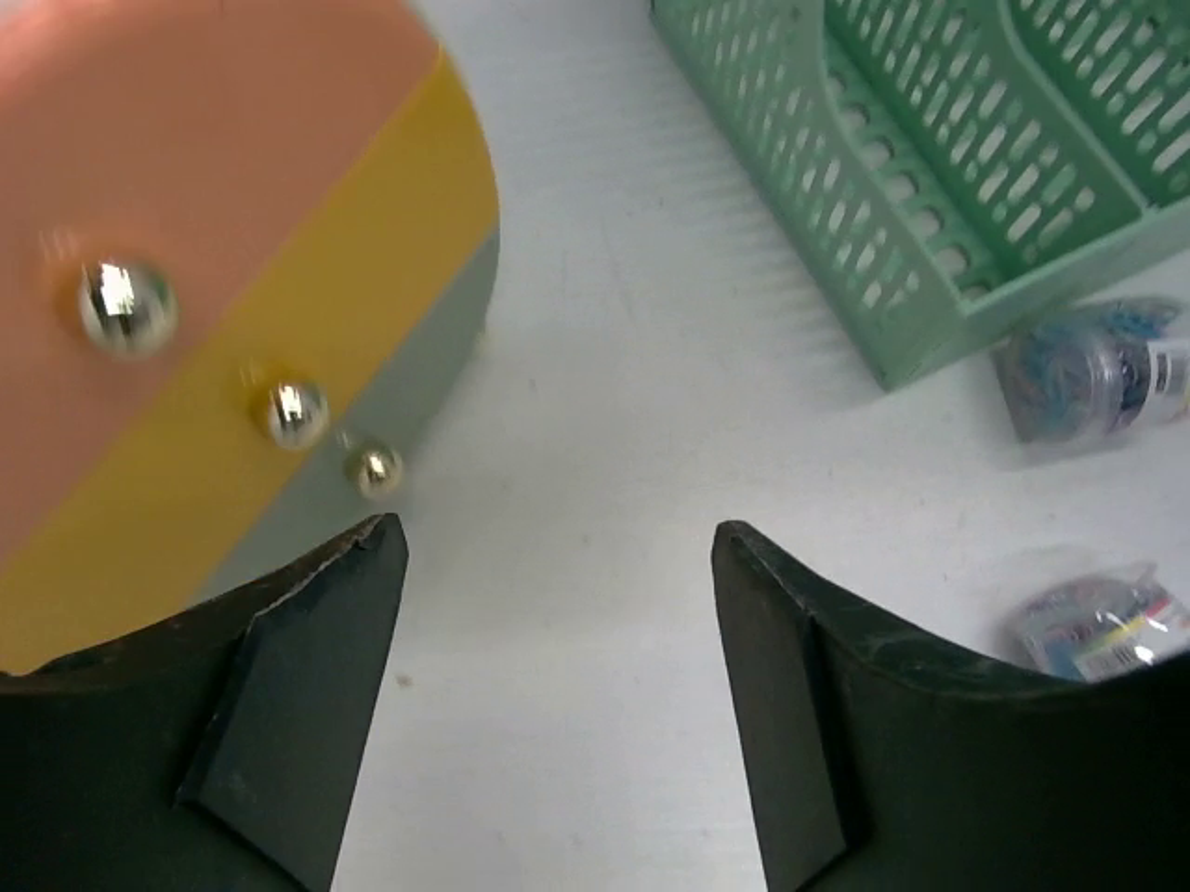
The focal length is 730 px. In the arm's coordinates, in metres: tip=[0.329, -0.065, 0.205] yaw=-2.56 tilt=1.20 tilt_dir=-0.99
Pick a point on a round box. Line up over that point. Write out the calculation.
Round box: at (222, 223)
Spot straight below the gripper: (574, 621)
Gap right in the image ≈ -0.081 m
Gap up in the image ≈ 0.076 m
Image right, in the arm's axes = (cos(yaw), sin(yaw)) = (cos(-2.56), sin(-2.56)) = (-0.836, -0.549)
Image up, in the arm's axes = (-sin(yaw), cos(yaw)) = (0.549, -0.836)
Move = gap right × image right + gap up × image up = -0.081 × (-0.836, -0.549) + 0.076 × (0.549, -0.836) = (0.109, -0.019) m
Target = tip + move = (0.329, -0.065) + (0.109, -0.019) = (0.438, -0.084) m
Distance to move = √(0.109² + (-0.019)²) = 0.111 m
Lined up to begin with (within 0.02 m)? 0.111 ≥ 0.02, so no
